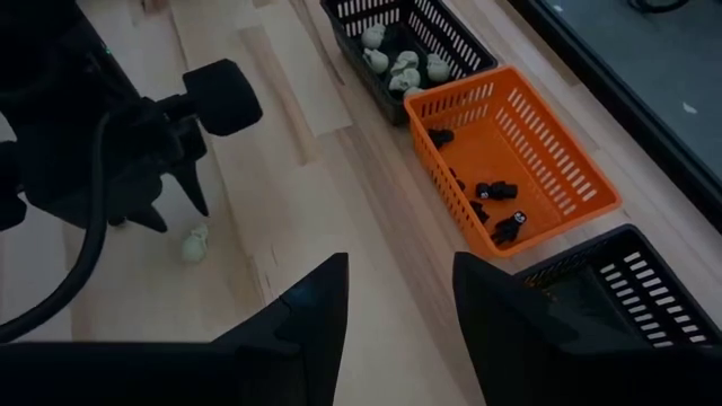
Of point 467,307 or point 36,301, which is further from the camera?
point 36,301

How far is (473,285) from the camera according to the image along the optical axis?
0.293 feet

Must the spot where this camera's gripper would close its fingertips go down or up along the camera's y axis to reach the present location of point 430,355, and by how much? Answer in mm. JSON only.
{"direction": "down", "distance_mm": 94}

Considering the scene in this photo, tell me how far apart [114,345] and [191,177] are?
0.258m

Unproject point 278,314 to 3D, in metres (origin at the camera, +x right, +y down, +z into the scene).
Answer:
(-0.016, 0.020, 0.068)

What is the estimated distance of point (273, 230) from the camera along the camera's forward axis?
0.315 m

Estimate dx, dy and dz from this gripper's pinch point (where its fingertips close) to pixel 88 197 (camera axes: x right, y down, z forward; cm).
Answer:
(-14.5, -2.2, 6.8)

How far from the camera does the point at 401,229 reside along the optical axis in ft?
1.046

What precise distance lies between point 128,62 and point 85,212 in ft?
0.941

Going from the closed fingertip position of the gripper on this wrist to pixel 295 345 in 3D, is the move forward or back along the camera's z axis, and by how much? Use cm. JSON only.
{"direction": "back", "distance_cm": 5.2}

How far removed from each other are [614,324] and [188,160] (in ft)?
1.119

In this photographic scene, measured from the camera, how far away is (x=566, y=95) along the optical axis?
392 millimetres

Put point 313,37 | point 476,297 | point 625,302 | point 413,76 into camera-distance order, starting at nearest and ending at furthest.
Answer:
point 476,297 < point 625,302 < point 413,76 < point 313,37

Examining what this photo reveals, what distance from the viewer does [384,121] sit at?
0.369m

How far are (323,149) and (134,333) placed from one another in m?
0.217

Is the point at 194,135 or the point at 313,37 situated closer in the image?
the point at 194,135

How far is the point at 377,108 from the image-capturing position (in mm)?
376

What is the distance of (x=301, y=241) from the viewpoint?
0.312 m

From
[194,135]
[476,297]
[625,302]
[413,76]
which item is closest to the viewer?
[476,297]

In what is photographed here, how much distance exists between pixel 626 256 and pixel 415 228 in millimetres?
161

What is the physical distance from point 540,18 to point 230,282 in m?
0.442

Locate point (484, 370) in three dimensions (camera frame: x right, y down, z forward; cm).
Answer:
(2.8, 3.8, 8.4)

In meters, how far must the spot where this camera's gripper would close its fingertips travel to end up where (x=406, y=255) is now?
0.202

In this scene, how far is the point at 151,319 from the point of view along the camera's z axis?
0.921 feet

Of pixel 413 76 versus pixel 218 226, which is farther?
pixel 413 76

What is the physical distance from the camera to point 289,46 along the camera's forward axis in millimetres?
413

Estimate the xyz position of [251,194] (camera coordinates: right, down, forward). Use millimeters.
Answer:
(-102, -10, 330)
